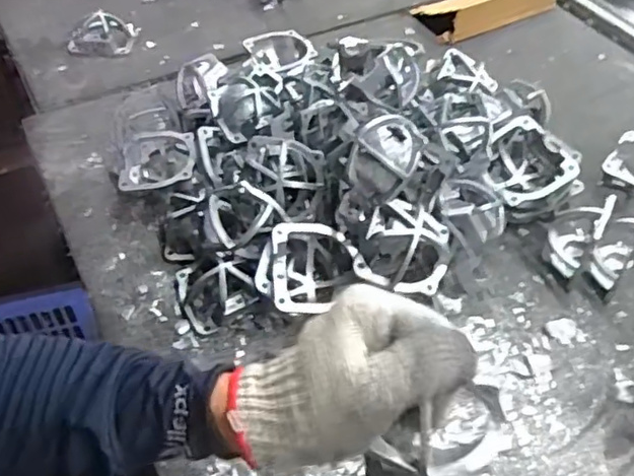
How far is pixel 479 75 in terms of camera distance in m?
0.714

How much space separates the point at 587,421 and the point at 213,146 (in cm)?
44.8

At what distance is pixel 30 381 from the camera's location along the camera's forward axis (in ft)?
1.211

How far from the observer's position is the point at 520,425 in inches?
20.91

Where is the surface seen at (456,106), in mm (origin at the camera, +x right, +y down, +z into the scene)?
(144, -137, 644)

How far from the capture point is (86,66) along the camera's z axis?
31.54 inches

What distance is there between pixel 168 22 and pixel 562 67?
56.7 cm

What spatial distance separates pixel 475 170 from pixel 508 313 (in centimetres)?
14.7

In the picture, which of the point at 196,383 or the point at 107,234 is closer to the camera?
the point at 196,383

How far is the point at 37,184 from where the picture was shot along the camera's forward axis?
61.50 inches

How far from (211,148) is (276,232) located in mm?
173

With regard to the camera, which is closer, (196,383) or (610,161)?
(196,383)

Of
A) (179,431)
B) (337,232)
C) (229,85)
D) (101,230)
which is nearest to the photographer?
(179,431)

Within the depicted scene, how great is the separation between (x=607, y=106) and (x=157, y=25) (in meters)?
0.628

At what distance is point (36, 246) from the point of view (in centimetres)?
158.7

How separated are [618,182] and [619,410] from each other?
27.2cm

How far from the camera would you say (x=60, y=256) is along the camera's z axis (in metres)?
1.615

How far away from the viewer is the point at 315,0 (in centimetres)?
94.9

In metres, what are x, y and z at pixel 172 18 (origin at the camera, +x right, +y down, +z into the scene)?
(-0.214, -0.324, 0.901)

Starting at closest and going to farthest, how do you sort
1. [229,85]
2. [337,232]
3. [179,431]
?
[179,431], [337,232], [229,85]

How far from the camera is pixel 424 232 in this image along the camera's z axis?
523 mm

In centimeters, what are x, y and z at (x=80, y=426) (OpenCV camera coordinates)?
(-13.2, 10.5, 34.7)

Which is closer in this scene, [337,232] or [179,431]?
[179,431]
